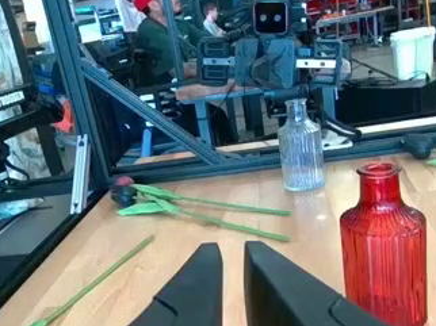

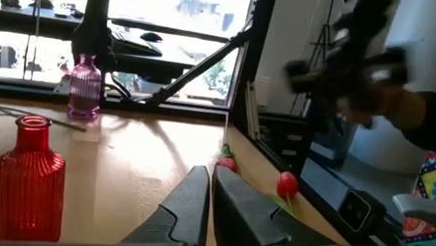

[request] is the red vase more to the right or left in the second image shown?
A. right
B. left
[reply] B
